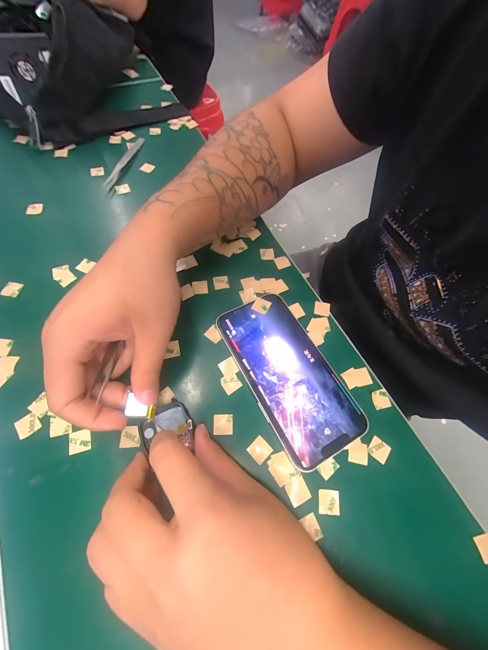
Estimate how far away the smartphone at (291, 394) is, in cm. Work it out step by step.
Edge pixels: (240, 306), (338, 453)
Real size across the view ≈ 15.1 cm
Size in pixels = √((338 − 240)² + (453 − 306)²) = 177 px
Focal length ≈ 250 px
Distance from the camera = focal length × real size ÷ size in pixels = 250 × 15.1 ÷ 177 = 21.3 cm
